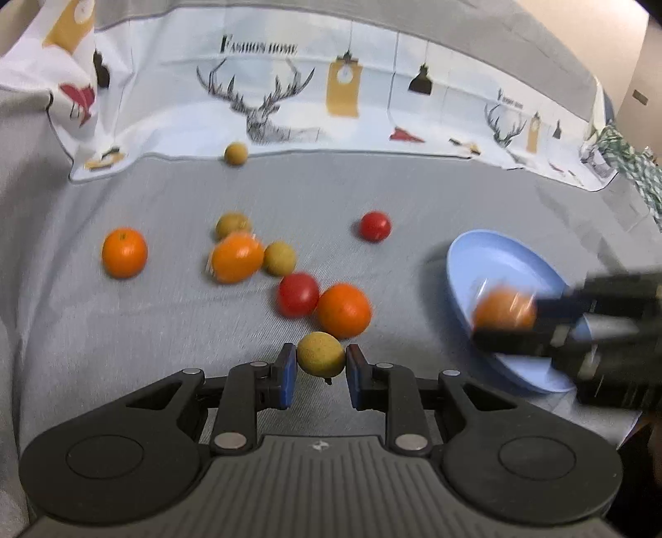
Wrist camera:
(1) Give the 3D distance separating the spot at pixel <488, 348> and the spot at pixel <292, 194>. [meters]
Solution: Going straight from the spot at pixel <488, 348> to the spot at pixel <292, 194> covers 0.252 m.
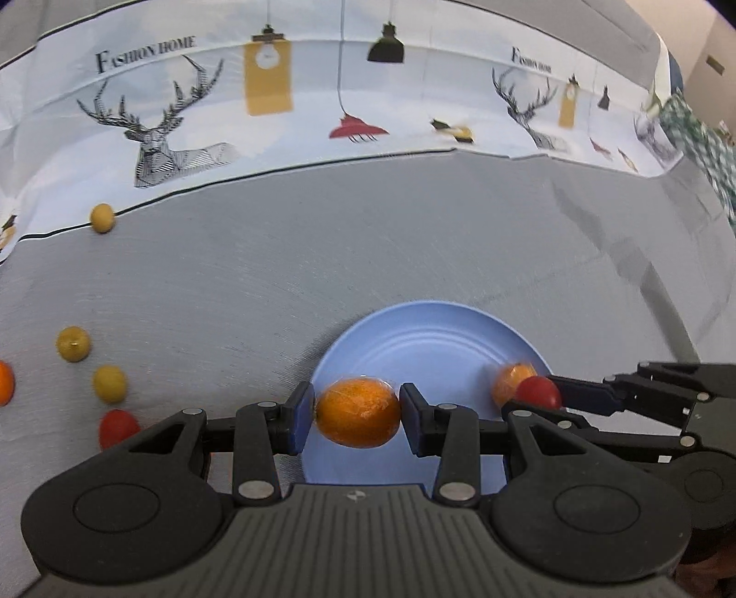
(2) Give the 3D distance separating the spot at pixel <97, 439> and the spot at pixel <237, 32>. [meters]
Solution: Going straight from the spot at pixel <97, 439> to the spot at pixel <237, 32> covers 0.444 m.
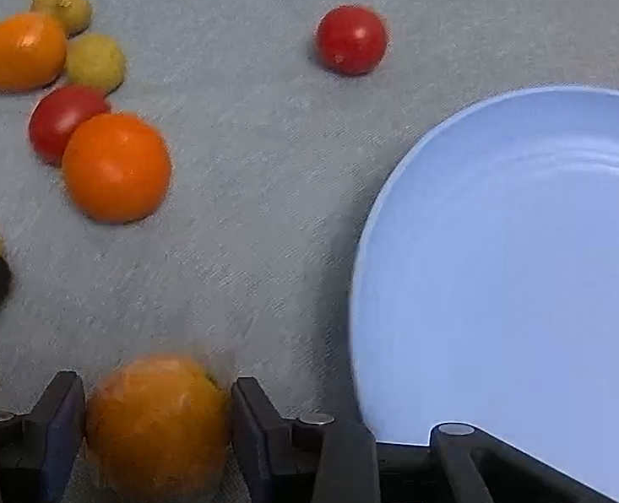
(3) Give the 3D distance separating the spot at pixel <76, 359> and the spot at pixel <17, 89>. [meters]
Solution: Going straight from the spot at pixel <76, 359> to the spot at pixel <17, 89> covers 0.134 m.
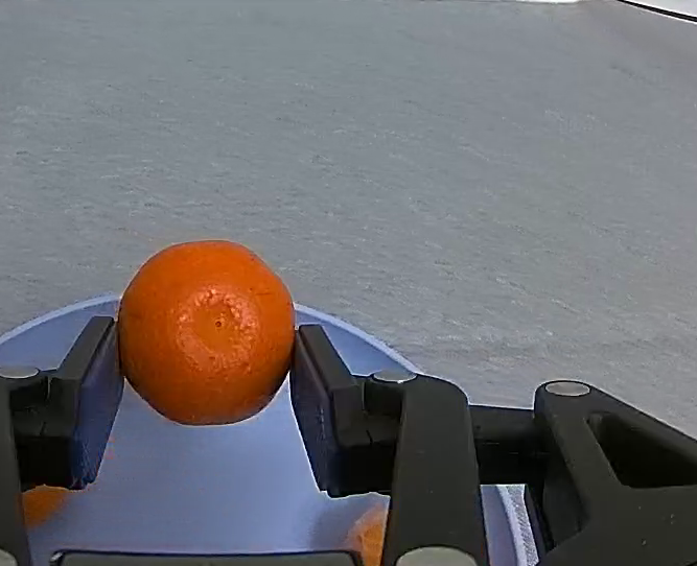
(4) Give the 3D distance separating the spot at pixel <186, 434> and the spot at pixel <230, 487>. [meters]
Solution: Going straight from the spot at pixel <186, 434> to the spot at pixel <230, 487> covers 0.023 m.
